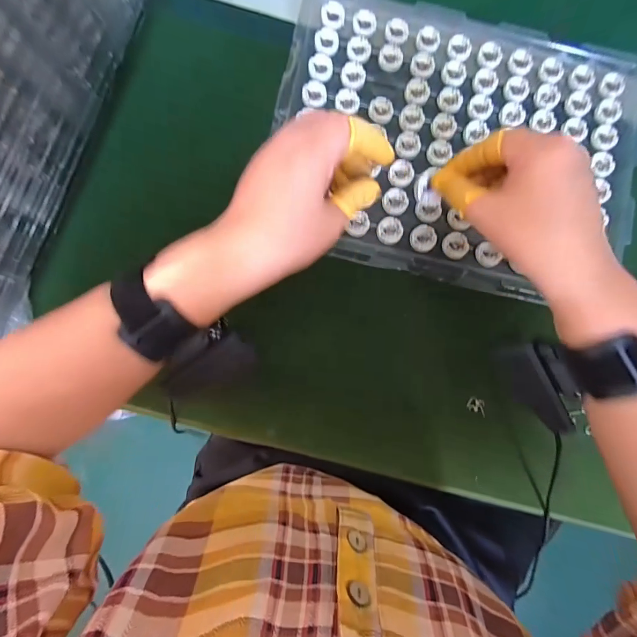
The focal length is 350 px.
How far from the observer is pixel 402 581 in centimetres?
21.1

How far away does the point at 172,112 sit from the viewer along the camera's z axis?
0.39 metres

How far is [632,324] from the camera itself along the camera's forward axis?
0.19 meters

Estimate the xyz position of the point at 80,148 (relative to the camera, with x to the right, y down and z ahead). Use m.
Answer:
(-0.204, -0.145, 0.299)

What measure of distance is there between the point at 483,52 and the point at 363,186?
246 mm

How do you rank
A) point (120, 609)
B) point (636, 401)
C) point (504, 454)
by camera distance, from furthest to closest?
point (504, 454) > point (636, 401) > point (120, 609)

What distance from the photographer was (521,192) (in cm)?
21.2

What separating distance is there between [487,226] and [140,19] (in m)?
0.36

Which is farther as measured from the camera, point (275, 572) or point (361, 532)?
point (361, 532)

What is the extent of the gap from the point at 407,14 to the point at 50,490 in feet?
1.57

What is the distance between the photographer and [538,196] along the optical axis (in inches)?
8.10

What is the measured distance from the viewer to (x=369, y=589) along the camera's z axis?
0.20 m

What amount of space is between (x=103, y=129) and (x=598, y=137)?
469 millimetres

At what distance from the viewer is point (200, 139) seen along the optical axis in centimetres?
43.0

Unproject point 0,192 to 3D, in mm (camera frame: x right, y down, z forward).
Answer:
(-222, -88, 244)

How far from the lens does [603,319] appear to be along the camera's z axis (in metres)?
0.20

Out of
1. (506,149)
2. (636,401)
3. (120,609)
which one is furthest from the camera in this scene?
(506,149)

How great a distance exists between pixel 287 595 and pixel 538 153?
0.28m

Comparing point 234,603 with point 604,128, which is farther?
point 604,128

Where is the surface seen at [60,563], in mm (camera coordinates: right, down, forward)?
(-120, 113, 165)

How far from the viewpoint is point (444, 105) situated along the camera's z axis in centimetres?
34.0

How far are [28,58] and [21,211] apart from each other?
104 mm

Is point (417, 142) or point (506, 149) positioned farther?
point (417, 142)
